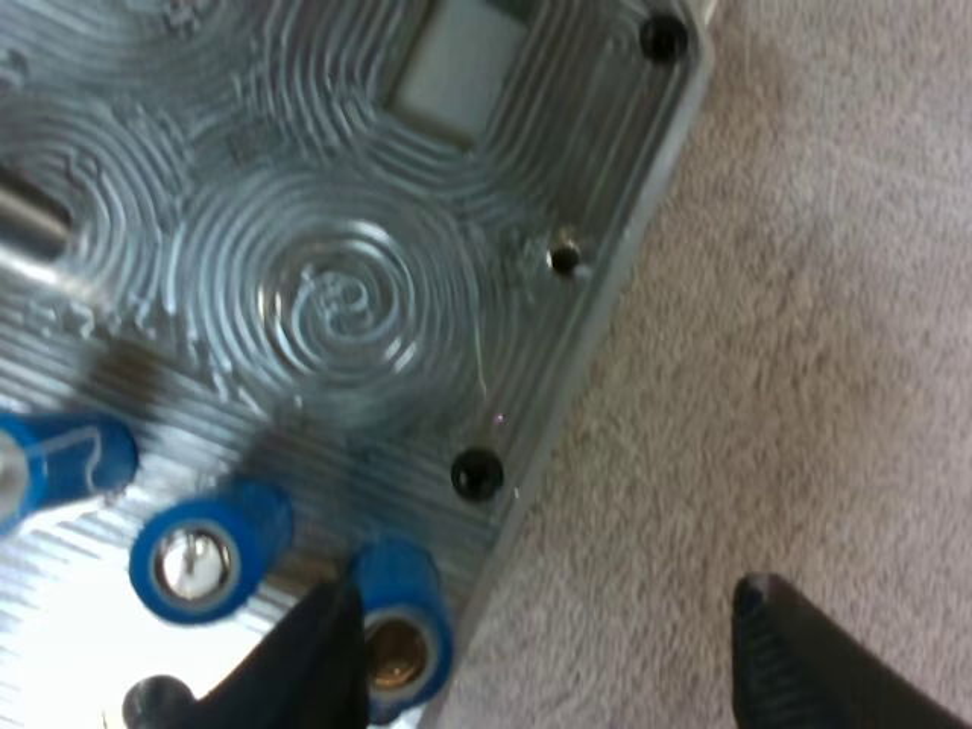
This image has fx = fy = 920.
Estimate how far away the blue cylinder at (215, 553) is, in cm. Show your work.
Physical size ≈ 1.7 cm
Edge pixels: (193, 499), (238, 607)
Size in pixels = √((238 - 193)² + (607 - 499)²) = 117 px
Depth = focal length × physical size / size in pixels = 920 × 1.7 / 117 = 13.4 cm
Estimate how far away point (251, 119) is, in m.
0.18
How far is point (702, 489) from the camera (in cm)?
24.9
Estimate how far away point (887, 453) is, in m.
0.26
